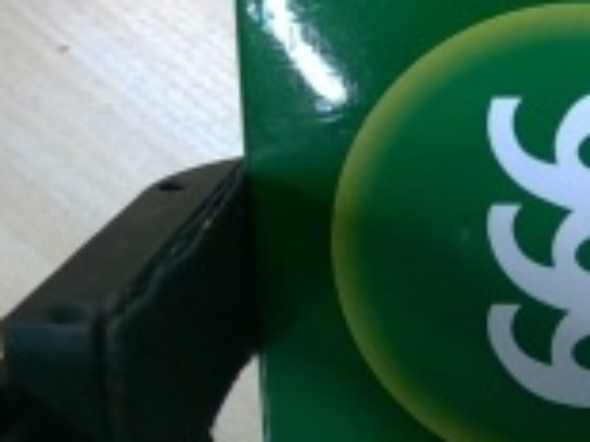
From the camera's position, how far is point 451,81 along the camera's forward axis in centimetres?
8.4

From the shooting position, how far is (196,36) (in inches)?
6.74

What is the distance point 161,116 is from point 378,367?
0.10 metres

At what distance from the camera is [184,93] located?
0.17m

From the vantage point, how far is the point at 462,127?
85 millimetres

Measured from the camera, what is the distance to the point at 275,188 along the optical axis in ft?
0.31

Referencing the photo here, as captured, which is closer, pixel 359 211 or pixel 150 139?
pixel 359 211

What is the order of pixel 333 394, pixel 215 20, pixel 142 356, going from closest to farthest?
pixel 142 356 < pixel 333 394 < pixel 215 20

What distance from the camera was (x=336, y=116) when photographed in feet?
0.29

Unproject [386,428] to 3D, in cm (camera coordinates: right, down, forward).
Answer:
(1.1, 2.4, 9.7)

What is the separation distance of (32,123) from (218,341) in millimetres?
111

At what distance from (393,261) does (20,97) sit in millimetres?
117

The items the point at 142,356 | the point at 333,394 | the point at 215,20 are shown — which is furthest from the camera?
the point at 215,20

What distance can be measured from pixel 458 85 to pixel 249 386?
11.9cm

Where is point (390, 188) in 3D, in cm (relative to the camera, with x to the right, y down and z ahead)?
(1.0, -0.3, 8.9)

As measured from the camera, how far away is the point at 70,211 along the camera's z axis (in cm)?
18.9

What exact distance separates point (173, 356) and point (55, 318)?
0.47 inches

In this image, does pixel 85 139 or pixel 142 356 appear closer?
pixel 142 356

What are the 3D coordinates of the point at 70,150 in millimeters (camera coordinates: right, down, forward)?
(-44, -15, 185)

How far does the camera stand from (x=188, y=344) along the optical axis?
8.2 centimetres

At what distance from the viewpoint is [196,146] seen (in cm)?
17.8
